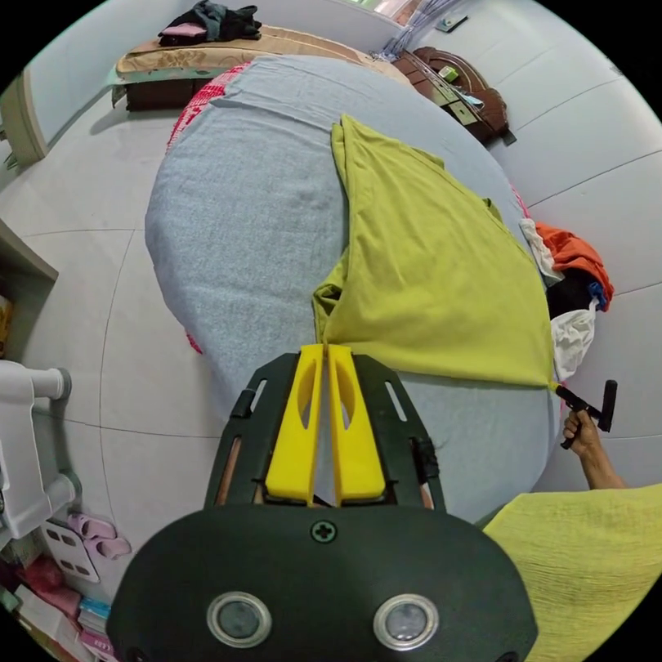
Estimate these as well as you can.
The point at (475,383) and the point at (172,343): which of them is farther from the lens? The point at (172,343).
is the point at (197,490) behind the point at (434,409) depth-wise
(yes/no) Yes.
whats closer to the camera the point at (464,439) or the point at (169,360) The point at (464,439).
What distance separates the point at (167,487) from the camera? Approximately 32.6 in.
